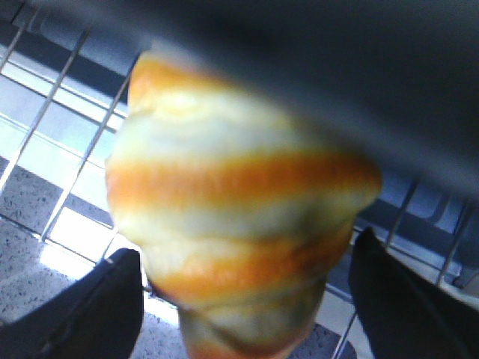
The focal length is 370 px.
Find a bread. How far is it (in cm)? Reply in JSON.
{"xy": [238, 201], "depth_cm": 8.5}
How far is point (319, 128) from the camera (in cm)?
8.9
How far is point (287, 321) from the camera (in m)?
0.10
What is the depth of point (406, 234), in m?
0.17
